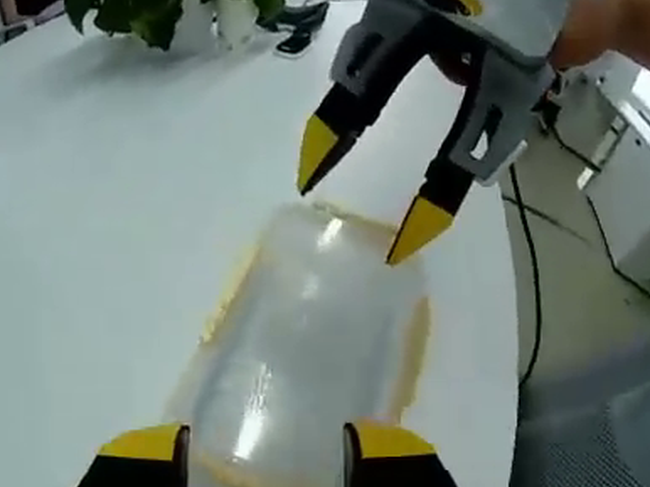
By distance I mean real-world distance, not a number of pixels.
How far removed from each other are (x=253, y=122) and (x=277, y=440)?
351 millimetres

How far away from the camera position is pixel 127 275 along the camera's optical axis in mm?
250

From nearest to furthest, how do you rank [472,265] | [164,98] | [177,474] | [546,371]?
[177,474] < [546,371] < [472,265] < [164,98]

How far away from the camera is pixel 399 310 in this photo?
11.16 inches

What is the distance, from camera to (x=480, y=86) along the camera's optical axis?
0.140 meters

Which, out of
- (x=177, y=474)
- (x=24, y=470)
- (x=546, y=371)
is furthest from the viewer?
(x=546, y=371)

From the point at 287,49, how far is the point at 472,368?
0.589 metres

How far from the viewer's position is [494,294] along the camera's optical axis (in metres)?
0.319

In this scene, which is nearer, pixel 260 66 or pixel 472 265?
pixel 472 265

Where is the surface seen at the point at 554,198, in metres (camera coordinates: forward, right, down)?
(2.104, 1.622, -0.329)

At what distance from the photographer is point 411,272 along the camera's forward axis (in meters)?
0.312

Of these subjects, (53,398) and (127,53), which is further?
(127,53)

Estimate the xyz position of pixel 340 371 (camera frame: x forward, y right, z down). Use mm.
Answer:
(241, 13, 90)

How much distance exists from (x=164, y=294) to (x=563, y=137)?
3.751 metres

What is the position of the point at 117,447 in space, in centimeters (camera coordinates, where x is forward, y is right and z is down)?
(7.5, -5.6, 5.7)

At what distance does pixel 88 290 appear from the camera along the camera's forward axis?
0.762 ft

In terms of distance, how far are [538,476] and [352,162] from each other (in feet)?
1.226

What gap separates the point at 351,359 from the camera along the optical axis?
24.8 cm

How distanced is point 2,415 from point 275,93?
490 mm

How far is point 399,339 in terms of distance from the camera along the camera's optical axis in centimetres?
26.7

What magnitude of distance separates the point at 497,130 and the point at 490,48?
0.038 metres

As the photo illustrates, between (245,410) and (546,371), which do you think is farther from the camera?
(546,371)

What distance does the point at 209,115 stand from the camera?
16.07 inches
